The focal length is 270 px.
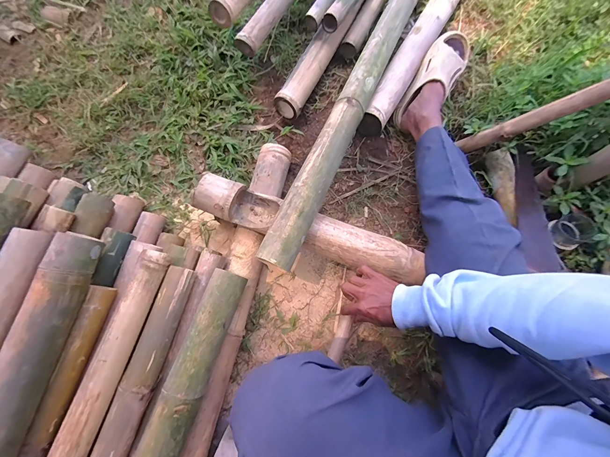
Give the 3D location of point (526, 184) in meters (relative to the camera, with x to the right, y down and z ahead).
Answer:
(0.574, -0.115, 0.689)

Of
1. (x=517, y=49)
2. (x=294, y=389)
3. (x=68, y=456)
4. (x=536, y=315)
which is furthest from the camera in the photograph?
(x=517, y=49)

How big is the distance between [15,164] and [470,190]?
1.008 metres

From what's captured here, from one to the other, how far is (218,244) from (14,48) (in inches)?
39.05

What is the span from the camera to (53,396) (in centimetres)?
42.1

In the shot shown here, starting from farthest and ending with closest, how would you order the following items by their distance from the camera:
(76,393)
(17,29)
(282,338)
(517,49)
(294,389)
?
(17,29), (517,49), (282,338), (76,393), (294,389)

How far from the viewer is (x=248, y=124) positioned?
0.843 m

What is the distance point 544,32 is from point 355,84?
0.641 metres

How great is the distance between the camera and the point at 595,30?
745 mm

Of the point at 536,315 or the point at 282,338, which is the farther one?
the point at 282,338

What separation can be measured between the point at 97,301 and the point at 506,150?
3.273 ft

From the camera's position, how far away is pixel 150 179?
765 mm

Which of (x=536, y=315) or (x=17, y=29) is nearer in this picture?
(x=536, y=315)

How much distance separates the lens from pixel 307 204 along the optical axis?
1.688ft

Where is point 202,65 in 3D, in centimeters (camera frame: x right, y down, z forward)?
(-33.3, -52.9, 86.4)

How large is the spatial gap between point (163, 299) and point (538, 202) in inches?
35.61

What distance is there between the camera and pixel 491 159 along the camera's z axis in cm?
73.5

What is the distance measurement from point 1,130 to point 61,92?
0.198m

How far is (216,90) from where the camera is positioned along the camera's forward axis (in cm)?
84.3

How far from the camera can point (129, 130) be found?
82.3 centimetres

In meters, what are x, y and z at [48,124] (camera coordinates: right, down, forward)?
(-0.779, -0.315, 0.808)

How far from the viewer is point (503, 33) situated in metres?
0.784

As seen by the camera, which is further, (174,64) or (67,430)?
(174,64)
